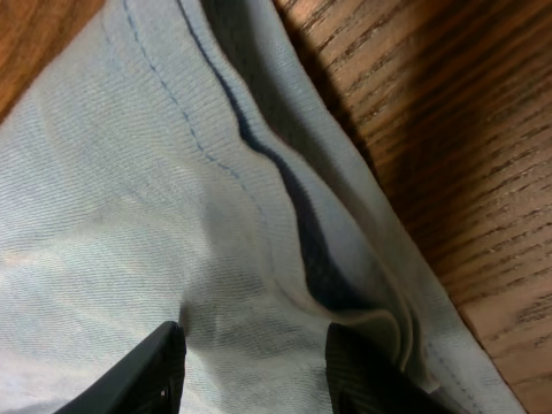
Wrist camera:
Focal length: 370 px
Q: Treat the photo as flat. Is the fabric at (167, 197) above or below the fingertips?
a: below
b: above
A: b
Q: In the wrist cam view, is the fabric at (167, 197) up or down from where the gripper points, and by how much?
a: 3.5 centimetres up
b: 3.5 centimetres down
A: a
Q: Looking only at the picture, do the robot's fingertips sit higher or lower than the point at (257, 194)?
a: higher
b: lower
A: b
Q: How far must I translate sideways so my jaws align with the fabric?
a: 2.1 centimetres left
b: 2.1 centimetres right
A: a
